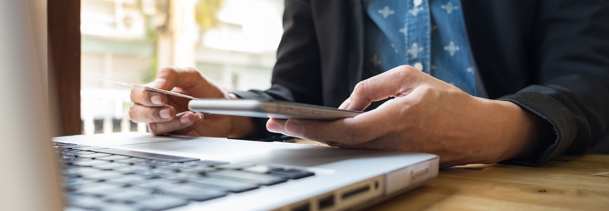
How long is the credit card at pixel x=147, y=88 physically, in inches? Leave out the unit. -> 3.1
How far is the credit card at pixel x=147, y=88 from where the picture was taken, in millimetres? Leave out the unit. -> 357
